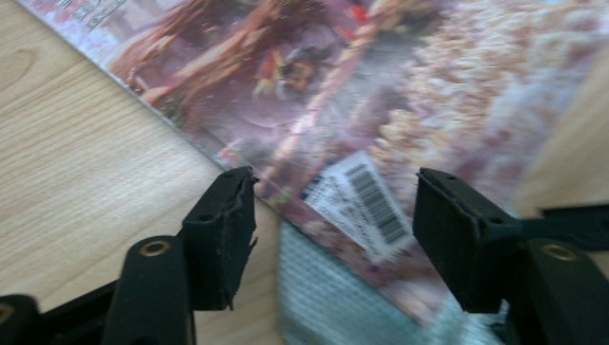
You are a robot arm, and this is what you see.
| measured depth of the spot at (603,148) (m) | 0.141 |
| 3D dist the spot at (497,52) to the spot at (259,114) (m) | 0.119 |
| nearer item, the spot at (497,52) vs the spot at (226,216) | spot at (226,216) |
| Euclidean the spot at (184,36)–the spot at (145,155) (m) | 0.059 |
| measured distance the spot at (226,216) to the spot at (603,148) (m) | 0.171 |
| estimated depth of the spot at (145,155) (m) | 0.132 |
